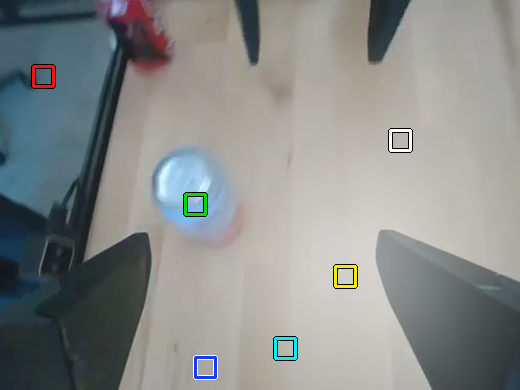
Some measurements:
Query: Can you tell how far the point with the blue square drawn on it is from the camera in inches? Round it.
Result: 13
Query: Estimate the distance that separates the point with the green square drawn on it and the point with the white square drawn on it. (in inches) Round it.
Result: 10
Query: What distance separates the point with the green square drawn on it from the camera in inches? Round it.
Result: 11
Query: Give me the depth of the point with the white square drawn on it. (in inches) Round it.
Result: 16
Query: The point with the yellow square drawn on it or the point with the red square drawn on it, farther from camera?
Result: point with the red square drawn on it
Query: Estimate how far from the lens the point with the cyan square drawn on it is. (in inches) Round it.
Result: 13
